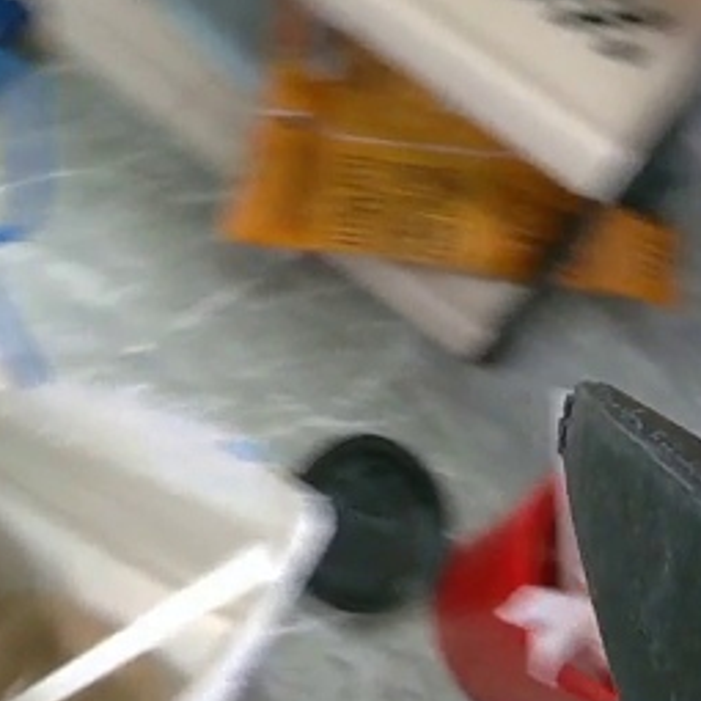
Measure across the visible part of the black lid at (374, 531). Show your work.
Actual span: about 9.2 cm
Endpoints: (370, 434), (379, 610)
Apparent span = sqrt((379 - 370)^2 + (610 - 434)^2) = 176 px
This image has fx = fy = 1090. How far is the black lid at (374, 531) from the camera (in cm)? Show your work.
Distance from the camera = focal length * actual span / apparent span = 1090 * 9.2 / 176 = 57.0 cm
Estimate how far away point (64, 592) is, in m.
0.564
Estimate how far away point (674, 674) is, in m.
0.107
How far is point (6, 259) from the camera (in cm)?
63.7
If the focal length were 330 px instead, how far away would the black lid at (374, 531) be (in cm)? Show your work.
Distance from the camera = focal length * actual span / apparent span = 330 * 9.2 / 176 = 17.2 cm
